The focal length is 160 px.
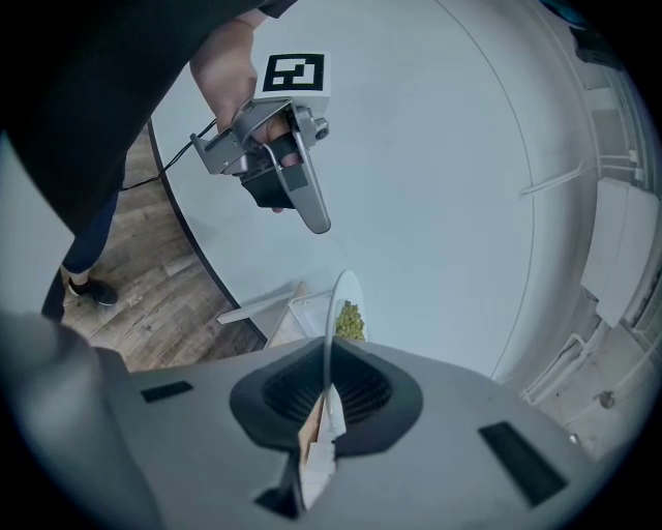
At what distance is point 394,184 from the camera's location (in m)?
0.611

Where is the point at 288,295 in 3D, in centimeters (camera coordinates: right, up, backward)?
(-20.2, -15.6, -73.0)

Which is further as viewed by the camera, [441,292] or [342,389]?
[441,292]

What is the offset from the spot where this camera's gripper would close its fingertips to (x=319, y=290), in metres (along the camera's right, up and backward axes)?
(-0.055, -0.102, -0.771)

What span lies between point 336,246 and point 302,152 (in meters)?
0.629

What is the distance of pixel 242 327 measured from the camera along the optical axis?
1064 mm

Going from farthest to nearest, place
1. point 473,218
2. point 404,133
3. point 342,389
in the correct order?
point 473,218 → point 404,133 → point 342,389

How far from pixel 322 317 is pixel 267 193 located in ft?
1.521

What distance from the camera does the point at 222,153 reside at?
0.429 feet

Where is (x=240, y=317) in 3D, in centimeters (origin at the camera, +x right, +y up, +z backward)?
(-54.7, -33.1, -85.2)

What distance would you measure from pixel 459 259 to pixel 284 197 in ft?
2.962

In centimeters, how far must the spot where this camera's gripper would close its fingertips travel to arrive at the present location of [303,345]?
1.6

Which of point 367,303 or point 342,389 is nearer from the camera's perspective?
point 342,389

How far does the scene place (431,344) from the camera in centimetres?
96.3

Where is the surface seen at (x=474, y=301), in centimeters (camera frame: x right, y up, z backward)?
(92.6, -24.8, -77.7)

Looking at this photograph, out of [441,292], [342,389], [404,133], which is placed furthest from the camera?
[441,292]

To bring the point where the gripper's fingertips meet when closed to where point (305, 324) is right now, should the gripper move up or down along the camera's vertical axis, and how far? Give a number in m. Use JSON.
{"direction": "down", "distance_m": 0.178}

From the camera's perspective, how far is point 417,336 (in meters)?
0.944

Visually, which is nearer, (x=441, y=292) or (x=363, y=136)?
(x=363, y=136)

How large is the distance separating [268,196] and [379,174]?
0.582 m

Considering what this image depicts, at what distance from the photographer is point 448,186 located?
0.571 metres

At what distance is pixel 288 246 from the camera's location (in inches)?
31.18

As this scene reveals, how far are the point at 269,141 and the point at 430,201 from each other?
0.726m

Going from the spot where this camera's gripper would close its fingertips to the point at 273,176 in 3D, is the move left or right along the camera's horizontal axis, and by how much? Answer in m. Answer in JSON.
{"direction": "left", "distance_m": 0.064}

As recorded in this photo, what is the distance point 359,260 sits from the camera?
0.772 m

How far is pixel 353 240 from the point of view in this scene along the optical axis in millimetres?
736

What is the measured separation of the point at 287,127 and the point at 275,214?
2.165 ft
